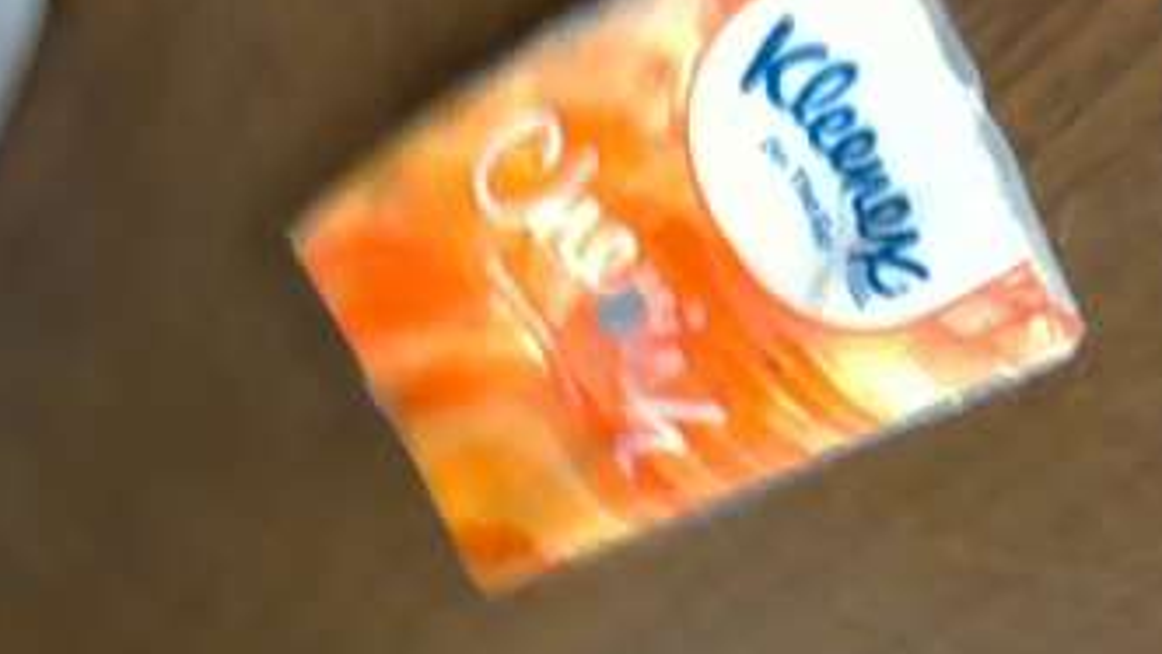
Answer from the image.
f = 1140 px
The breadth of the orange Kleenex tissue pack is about 5.3 cm.
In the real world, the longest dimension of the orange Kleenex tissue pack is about 7.6 cm.
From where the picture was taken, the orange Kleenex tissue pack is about 12.3 cm away.
